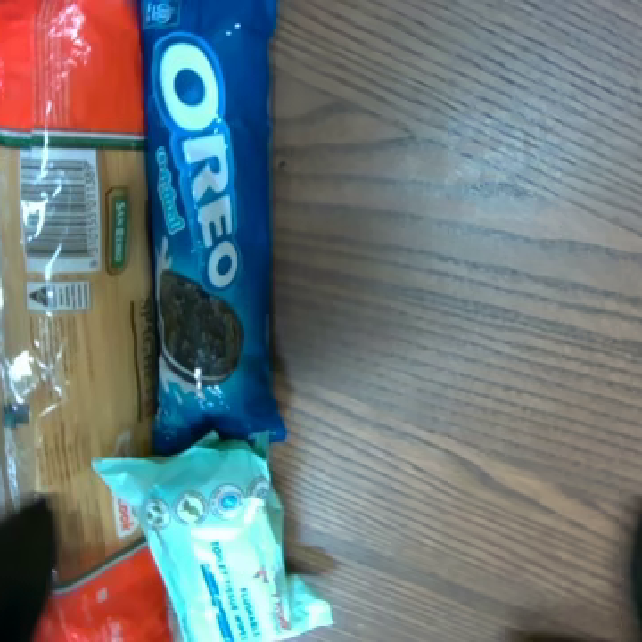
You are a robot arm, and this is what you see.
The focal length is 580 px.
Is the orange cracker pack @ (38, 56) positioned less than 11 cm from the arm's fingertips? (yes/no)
No.

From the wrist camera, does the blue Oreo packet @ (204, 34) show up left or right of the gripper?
Left.

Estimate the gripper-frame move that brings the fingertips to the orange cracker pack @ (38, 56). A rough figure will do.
10 cm left, then 7 cm up, then 14 cm forward.

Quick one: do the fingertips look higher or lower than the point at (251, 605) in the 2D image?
Higher.

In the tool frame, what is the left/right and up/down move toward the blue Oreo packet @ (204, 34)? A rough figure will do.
5 cm left, then 7 cm up.

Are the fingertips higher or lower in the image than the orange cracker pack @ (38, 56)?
Lower.

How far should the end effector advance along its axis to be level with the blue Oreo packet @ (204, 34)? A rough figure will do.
Approx. 15 cm.

